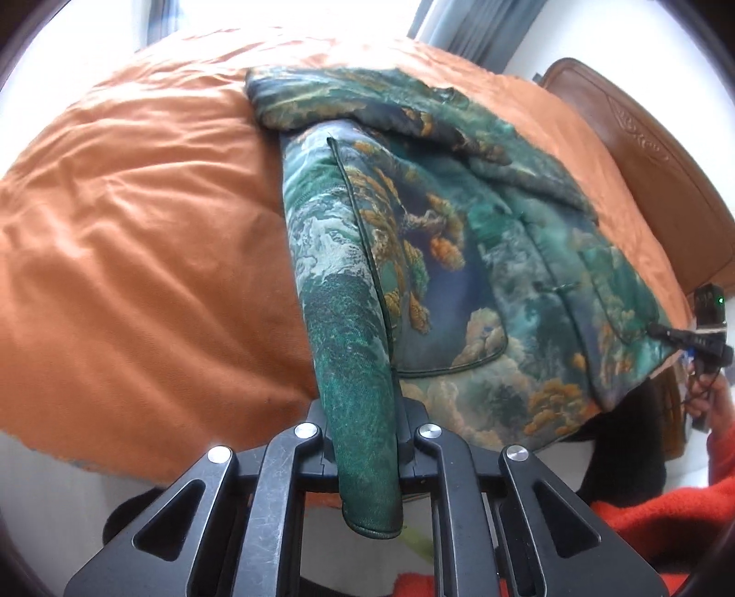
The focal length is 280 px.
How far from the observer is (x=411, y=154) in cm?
24.6

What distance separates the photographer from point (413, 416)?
87 mm

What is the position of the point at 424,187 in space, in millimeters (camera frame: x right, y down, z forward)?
(45, -92, 201)

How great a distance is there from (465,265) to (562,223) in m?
0.207

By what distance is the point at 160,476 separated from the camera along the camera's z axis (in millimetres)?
90

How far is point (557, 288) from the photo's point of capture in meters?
0.204

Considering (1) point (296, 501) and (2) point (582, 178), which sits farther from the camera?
(2) point (582, 178)

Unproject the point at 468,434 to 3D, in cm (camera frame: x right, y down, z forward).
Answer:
(5.8, 7.1, 14.0)

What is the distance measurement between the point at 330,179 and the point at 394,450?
12.5 centimetres

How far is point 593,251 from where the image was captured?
26.4 cm

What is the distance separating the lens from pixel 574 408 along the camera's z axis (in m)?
0.180

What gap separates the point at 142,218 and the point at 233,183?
72 millimetres

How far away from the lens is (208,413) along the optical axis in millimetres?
108

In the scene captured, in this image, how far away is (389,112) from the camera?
0.753ft

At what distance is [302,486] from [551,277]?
0.799 ft

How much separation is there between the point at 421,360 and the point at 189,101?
13.38 inches

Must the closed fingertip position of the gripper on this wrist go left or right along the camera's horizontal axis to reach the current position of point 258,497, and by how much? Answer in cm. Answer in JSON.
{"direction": "left", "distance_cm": 2.4}

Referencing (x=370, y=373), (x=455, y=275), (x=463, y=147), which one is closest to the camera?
(x=370, y=373)

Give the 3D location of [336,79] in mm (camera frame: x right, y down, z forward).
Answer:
(-35, -272, 257)

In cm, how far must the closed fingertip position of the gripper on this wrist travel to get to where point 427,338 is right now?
4.1

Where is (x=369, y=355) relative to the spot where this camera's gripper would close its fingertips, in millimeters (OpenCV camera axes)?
(1, -20, -44)

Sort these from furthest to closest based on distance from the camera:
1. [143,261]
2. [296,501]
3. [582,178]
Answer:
[582,178], [143,261], [296,501]

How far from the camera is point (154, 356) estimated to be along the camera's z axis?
4.17 inches

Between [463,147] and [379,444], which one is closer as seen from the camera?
[379,444]

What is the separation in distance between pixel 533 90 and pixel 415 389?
65.98 inches

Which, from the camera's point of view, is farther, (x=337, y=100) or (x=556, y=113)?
(x=556, y=113)

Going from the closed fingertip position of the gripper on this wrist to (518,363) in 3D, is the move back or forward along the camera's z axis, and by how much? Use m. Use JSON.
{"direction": "forward", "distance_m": 0.033}
